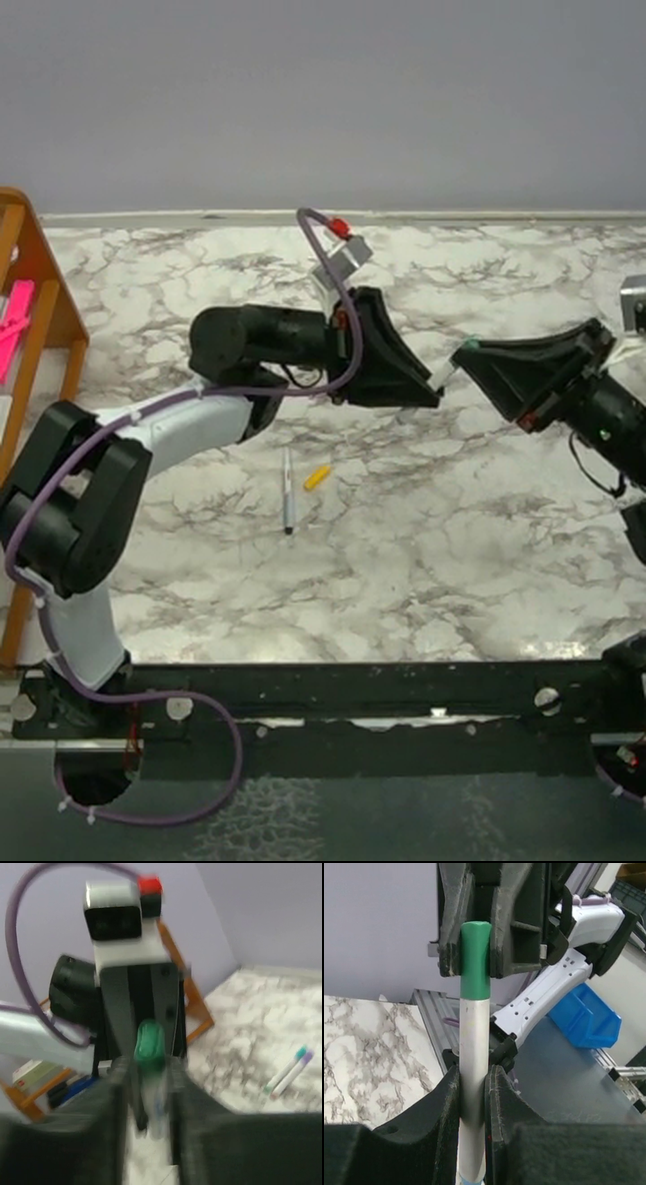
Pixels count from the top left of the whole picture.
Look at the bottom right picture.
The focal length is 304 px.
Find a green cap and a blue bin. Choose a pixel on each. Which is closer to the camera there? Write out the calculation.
Green cap: pixel (476, 960), depth ≈ 11.9 cm
Blue bin: pixel (584, 1017), depth ≈ 84.8 cm
Comparison: 11.9 < 84.8
Closer to the camera: green cap
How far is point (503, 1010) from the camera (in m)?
0.509
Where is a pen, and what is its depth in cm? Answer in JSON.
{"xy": [473, 1044], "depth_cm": 12.4}
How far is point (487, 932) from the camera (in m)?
0.120
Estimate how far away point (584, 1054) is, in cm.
89.2
